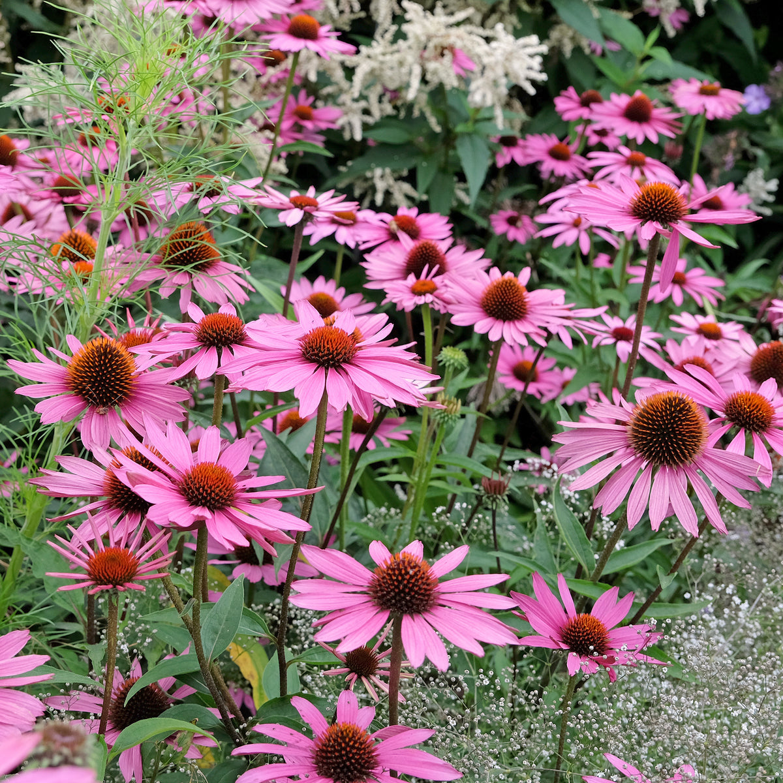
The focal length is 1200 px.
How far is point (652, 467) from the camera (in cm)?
60.0
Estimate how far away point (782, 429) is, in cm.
66.1
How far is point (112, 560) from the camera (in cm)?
49.7
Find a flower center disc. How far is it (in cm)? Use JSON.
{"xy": [668, 429], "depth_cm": 59.3}
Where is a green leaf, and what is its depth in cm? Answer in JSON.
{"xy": [150, 733], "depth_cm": 48.6}
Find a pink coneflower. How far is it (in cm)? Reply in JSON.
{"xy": [404, 600], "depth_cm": 49.8}
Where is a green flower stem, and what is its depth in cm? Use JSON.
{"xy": [298, 541], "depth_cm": 56.2}
